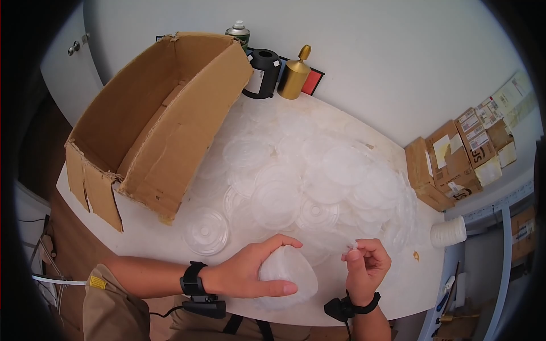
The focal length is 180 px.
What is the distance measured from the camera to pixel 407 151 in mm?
536

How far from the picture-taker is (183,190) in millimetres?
202

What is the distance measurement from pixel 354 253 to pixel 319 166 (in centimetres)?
17.1

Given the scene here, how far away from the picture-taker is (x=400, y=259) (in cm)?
35.9

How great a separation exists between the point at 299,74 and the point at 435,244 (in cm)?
72.0

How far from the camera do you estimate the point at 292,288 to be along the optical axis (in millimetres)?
181

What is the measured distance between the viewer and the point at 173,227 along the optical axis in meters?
0.263

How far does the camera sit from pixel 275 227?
0.295 meters

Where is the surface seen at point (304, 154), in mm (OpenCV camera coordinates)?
(45, -50, 341)

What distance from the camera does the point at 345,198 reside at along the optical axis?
298mm

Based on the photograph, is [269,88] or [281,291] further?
[269,88]

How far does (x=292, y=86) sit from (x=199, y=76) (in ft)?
0.983

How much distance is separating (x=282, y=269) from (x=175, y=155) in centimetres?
19.2

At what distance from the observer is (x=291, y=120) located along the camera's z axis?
0.398 metres

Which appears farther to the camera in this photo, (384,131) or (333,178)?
(384,131)

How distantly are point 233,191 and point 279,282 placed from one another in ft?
0.590

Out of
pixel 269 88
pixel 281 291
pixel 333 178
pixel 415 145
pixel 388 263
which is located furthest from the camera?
pixel 415 145

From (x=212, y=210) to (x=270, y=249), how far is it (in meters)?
0.131

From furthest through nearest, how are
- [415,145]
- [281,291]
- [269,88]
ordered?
1. [415,145]
2. [269,88]
3. [281,291]

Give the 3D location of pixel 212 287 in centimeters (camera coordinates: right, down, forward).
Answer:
(-9.5, 14.9, 19.4)

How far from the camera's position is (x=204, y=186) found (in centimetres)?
29.8

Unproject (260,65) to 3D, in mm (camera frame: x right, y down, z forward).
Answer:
(-49, -268, 345)

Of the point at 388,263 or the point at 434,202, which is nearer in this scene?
the point at 388,263
